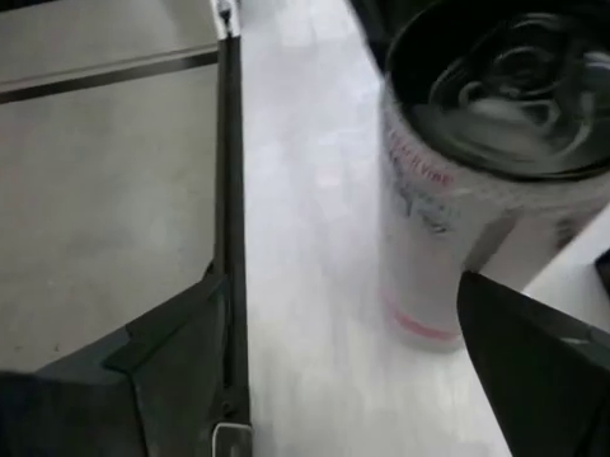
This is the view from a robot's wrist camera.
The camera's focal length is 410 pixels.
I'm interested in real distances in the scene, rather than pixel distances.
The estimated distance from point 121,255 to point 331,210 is 105.4 cm.
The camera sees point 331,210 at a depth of 25.6 cm.
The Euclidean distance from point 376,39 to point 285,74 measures 20.5 cm.
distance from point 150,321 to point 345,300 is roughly 16.3 cm
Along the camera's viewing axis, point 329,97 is 30.0 cm out.
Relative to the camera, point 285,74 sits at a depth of 31.8 cm.
